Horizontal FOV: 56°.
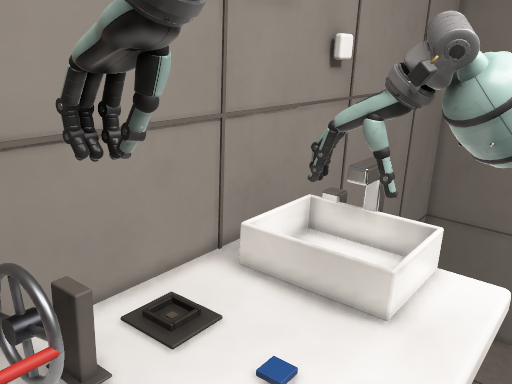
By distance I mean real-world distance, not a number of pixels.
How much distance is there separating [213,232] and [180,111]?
0.300 m

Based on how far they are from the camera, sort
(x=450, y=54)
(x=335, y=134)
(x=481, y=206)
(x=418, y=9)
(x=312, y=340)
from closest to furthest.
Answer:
(x=450, y=54) < (x=335, y=134) < (x=312, y=340) < (x=418, y=9) < (x=481, y=206)

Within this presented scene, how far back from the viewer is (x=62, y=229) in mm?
775

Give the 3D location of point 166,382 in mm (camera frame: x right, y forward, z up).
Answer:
(-126, 673, -268)

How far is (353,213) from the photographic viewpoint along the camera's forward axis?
114.2 centimetres

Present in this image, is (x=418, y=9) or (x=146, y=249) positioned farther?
(x=418, y=9)

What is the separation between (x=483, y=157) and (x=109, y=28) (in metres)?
0.490

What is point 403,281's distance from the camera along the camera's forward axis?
867 mm

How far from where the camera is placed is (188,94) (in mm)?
934

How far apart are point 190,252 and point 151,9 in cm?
75.4

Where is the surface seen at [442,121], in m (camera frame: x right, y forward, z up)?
(0.896, 2.299, 0.339)

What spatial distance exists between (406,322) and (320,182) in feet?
2.169

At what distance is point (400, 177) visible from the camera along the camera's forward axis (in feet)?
6.611

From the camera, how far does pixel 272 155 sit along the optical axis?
47.74 inches

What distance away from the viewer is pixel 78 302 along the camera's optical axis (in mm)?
622

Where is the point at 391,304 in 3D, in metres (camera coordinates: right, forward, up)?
(0.237, 0.838, -0.197)

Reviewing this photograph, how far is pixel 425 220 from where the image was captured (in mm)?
2455

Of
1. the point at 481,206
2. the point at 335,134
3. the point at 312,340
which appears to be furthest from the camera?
the point at 481,206

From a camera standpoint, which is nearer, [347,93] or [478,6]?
[347,93]

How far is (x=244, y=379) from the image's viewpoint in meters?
0.686

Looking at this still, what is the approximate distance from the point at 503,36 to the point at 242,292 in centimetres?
180.6

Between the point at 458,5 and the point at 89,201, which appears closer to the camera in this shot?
the point at 89,201

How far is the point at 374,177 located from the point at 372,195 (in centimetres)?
8.2
